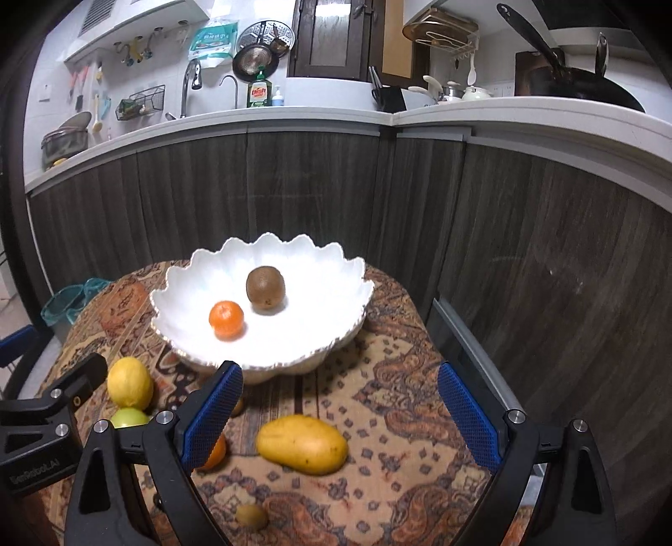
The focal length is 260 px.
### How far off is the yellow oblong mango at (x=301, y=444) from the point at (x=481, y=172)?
A straight line from the point at (x=481, y=172) to the yellow oblong mango at (x=301, y=444) would be 43.9cm long.

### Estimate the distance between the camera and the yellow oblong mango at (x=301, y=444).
Seen from the camera, the yellow oblong mango at (x=301, y=444) lies at a depth of 17.0cm.

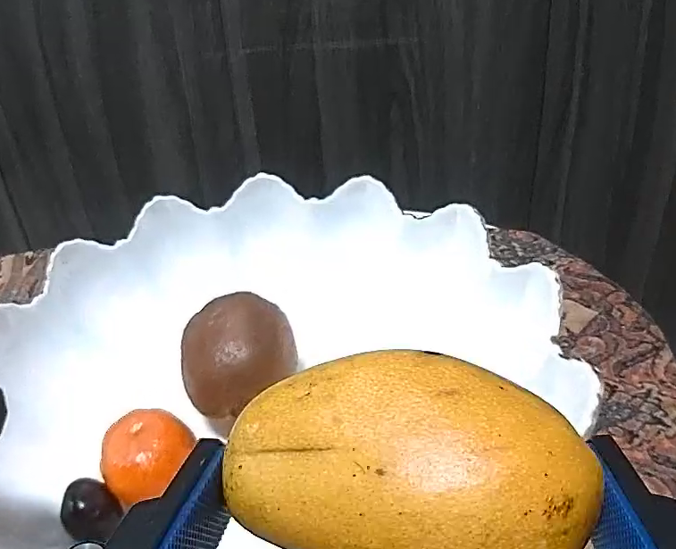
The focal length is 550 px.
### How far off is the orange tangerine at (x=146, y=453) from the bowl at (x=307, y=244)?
A straight line from the bowl at (x=307, y=244) to the orange tangerine at (x=146, y=453) would be 15.3cm long.

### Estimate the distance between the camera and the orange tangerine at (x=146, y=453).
Seen from the camera, the orange tangerine at (x=146, y=453) lies at a depth of 20.6cm.

